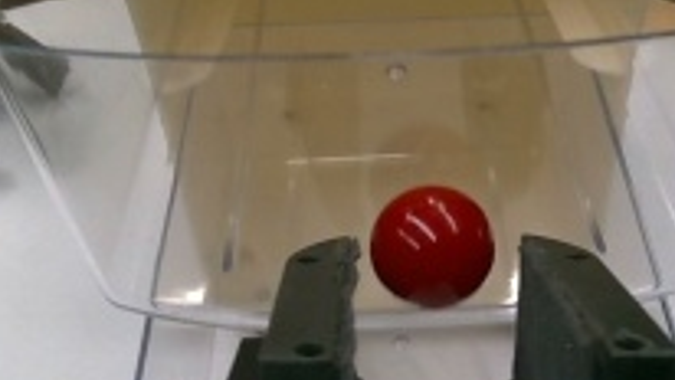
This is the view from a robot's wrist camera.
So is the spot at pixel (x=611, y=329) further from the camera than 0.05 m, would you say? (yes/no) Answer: Yes.
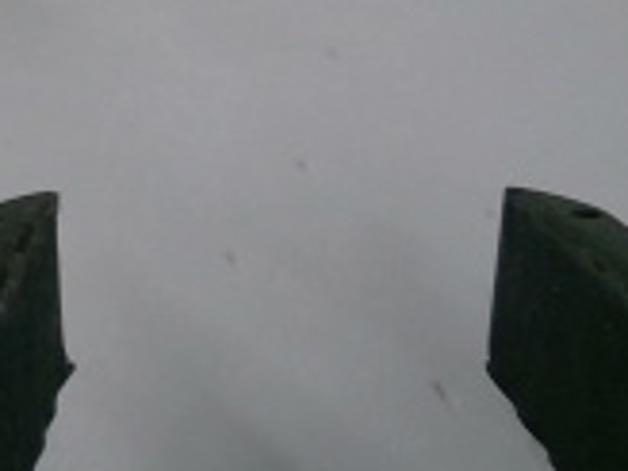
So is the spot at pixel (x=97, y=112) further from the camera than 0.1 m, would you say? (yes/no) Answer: Yes.
